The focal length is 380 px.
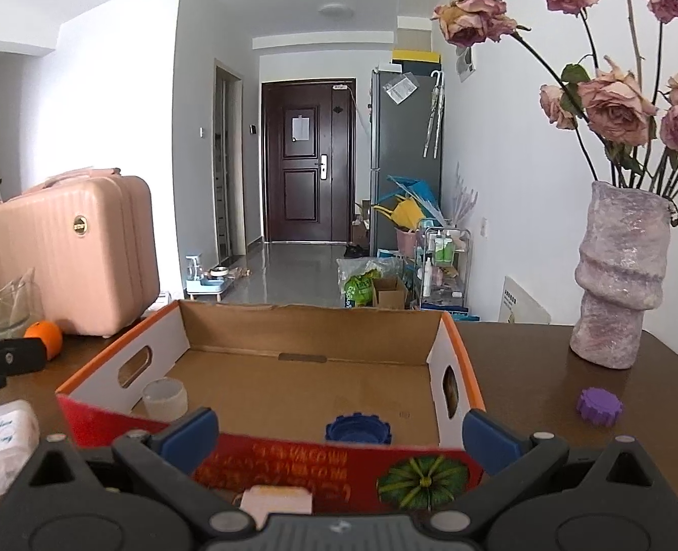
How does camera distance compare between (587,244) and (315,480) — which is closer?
(315,480)

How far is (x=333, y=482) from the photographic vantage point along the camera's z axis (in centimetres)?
21.3

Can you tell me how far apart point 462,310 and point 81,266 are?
1.816 m

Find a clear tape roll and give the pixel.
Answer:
(165,398)

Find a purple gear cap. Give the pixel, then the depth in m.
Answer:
(599, 405), 0.306 m

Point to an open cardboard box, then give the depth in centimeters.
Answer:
(310, 317), 43.1 centimeters

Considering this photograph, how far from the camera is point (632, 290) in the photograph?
0.364 m

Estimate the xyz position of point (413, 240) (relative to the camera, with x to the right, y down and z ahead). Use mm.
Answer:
(505, -241, 2526)

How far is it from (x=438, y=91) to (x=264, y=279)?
2249mm

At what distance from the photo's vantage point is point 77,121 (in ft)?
7.966

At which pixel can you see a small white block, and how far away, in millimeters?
[276,501], 192 millimeters

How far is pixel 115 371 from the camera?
31.3 centimetres

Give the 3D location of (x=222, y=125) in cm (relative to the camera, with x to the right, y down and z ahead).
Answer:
(-121.2, -161.1, 363.3)

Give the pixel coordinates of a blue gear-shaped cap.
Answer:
[358, 428]

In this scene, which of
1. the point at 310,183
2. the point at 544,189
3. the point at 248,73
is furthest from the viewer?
the point at 310,183

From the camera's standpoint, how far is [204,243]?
3262 millimetres

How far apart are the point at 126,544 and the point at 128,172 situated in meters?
3.090

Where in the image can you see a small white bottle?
(5, 443)

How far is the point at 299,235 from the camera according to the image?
16.141 feet

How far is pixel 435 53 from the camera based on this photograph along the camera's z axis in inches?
106.41

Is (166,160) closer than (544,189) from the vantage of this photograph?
No

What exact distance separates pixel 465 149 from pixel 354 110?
2704 millimetres

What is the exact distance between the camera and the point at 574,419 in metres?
0.315
